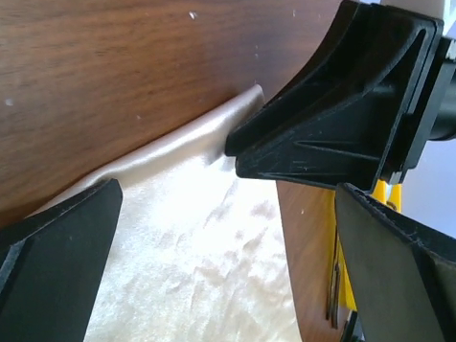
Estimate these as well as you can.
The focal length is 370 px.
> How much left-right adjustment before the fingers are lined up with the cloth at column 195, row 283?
left: 20 mm
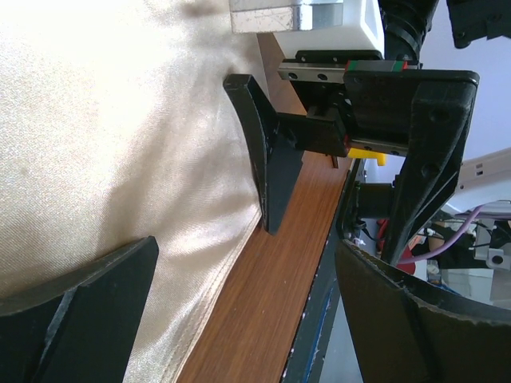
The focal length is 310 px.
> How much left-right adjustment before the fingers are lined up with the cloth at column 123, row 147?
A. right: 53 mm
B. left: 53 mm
B. left: 53 mm
